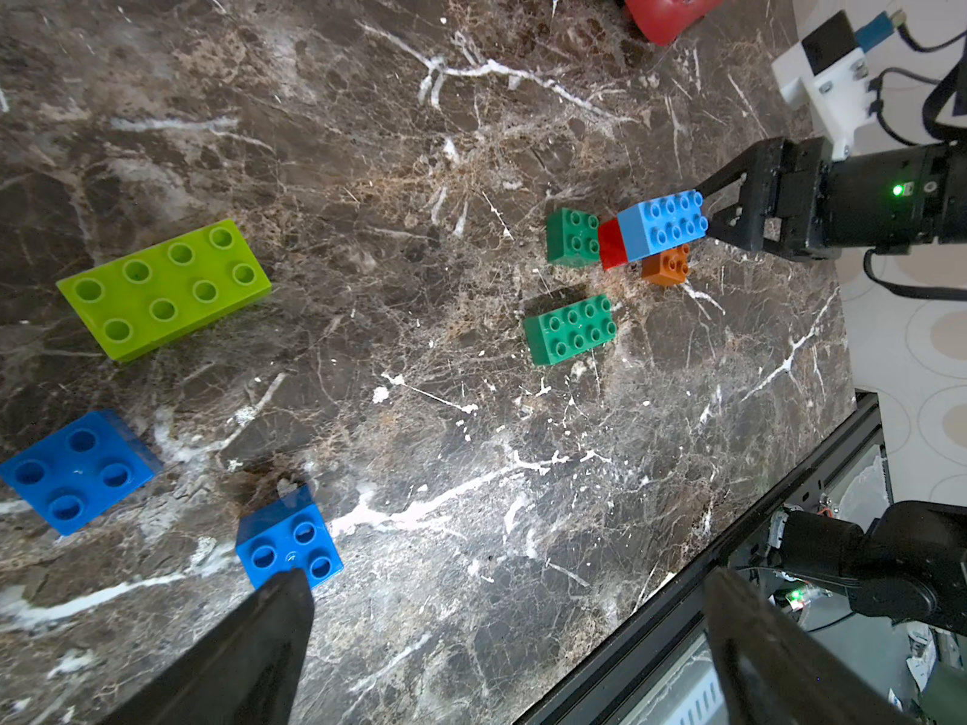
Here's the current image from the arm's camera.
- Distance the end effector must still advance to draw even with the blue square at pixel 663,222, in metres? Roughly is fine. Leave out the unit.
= 0.22
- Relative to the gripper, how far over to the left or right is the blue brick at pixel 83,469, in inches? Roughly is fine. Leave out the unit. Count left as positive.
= +6
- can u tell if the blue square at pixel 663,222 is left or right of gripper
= right
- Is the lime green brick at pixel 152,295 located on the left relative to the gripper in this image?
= yes
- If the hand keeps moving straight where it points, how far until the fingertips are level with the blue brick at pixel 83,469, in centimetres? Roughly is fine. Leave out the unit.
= 6
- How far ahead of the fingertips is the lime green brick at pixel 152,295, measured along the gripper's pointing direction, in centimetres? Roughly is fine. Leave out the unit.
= 9
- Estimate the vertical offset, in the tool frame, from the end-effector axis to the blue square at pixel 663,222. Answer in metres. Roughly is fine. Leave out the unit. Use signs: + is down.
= -0.04
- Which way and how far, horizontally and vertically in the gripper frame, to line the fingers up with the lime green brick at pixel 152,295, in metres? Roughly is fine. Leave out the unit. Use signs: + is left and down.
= +0.14, -0.04
